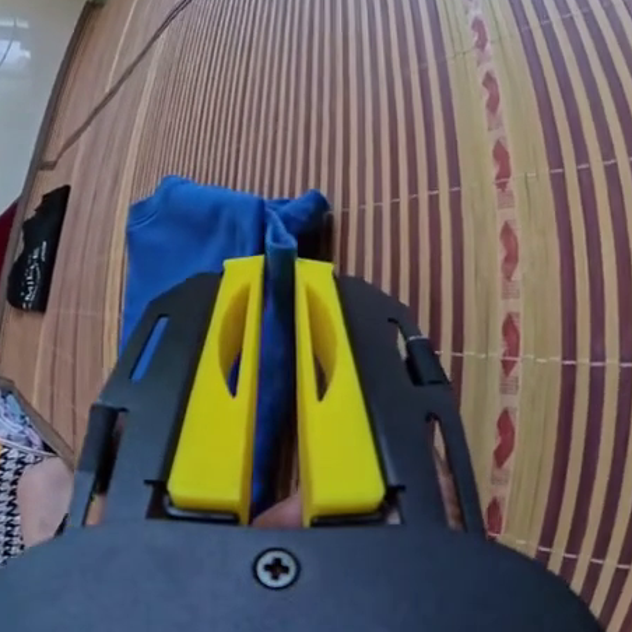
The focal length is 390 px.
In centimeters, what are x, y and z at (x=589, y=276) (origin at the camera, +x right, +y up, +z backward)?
(12.3, 1.4, -15.3)

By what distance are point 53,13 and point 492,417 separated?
191.6cm

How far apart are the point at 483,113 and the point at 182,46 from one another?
18.92 inches

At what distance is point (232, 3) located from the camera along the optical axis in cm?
38.9

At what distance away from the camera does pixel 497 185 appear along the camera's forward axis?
18.5cm

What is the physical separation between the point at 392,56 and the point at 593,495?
28.2 centimetres

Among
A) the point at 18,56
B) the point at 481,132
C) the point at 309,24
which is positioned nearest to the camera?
the point at 481,132

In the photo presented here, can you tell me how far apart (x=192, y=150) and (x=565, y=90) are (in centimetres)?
37.3

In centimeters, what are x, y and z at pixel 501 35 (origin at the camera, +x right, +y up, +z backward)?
(11.4, 15.7, -17.8)

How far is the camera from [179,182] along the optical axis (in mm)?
321

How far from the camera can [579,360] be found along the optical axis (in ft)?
0.505

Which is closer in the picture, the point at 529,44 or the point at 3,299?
the point at 529,44

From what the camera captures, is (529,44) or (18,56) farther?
(18,56)

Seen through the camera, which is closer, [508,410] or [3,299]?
[508,410]

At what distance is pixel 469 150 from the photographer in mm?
197

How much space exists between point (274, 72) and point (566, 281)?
1.005 ft

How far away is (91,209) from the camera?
0.632 meters

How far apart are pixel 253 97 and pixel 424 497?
14.73 inches

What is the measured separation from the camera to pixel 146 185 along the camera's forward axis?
470 mm

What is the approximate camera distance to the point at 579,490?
0.479ft

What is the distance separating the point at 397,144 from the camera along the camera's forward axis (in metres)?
0.229

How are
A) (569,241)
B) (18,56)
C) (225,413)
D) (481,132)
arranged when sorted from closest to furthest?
(225,413) < (569,241) < (481,132) < (18,56)

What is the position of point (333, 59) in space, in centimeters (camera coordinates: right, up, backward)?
(1.9, 20.4, -27.2)
